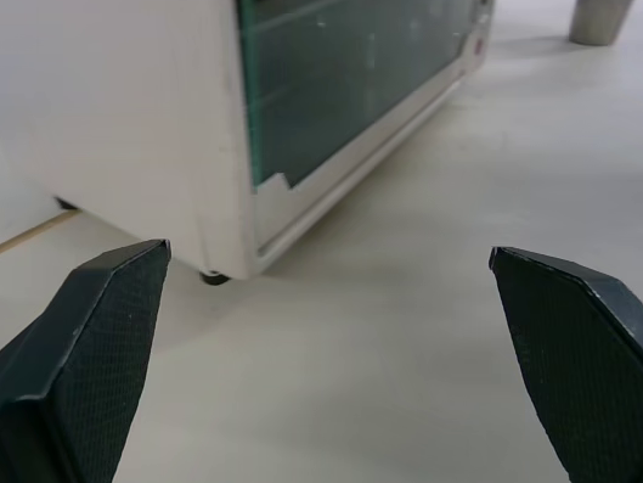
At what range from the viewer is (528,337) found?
0.295 feet

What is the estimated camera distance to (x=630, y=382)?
0.214 feet

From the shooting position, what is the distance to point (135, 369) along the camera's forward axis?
0.079 m

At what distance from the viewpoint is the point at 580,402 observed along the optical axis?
7.4cm

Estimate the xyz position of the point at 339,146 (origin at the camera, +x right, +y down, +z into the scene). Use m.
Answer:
(0.009, -0.046, 0.232)

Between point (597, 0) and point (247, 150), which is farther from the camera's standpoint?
point (597, 0)

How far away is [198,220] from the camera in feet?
0.646

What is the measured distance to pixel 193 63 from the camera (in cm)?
15.2

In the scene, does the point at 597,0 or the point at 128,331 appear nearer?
the point at 128,331

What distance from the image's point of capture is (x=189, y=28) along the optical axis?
0.478 feet

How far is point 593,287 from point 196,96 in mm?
132

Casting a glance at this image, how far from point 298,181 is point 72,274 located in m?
0.143

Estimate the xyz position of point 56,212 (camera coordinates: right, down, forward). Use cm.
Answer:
(-15.7, -1.7, 27.5)

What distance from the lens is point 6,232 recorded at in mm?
262

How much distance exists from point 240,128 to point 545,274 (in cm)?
11.3

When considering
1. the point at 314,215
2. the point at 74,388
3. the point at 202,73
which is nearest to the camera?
the point at 74,388

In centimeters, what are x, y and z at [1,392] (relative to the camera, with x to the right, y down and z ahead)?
(-3.7, 1.8, 5.4)

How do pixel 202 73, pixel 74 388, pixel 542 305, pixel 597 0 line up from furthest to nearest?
pixel 597 0 > pixel 202 73 > pixel 542 305 > pixel 74 388

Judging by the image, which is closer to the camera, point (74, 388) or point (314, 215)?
point (74, 388)

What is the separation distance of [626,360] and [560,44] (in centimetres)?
53.8

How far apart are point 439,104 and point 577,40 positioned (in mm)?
271

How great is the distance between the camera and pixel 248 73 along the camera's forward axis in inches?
6.21

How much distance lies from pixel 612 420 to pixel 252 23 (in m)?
0.141
